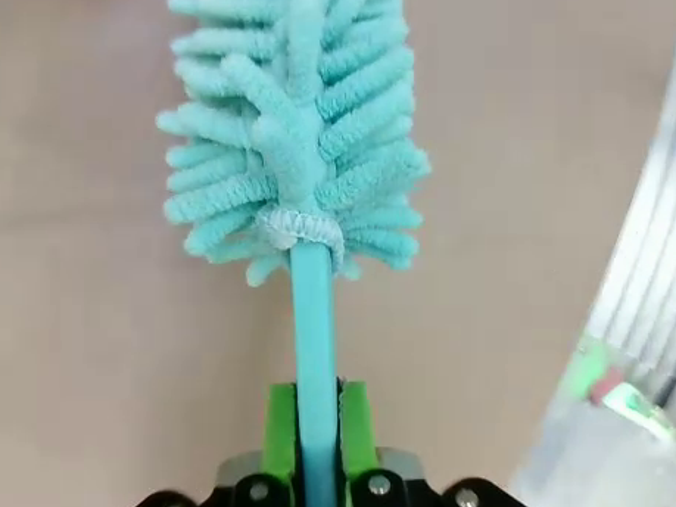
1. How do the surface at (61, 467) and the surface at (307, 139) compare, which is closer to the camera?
the surface at (307, 139)
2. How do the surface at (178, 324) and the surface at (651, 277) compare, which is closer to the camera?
the surface at (178, 324)
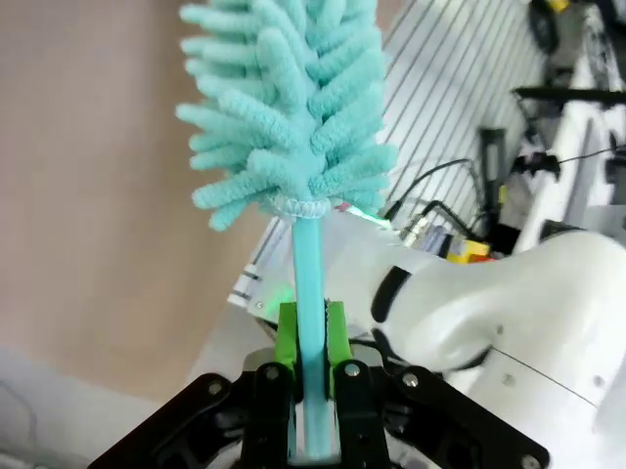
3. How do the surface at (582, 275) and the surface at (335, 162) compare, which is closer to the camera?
the surface at (335, 162)
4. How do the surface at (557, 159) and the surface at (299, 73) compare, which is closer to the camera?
the surface at (299, 73)
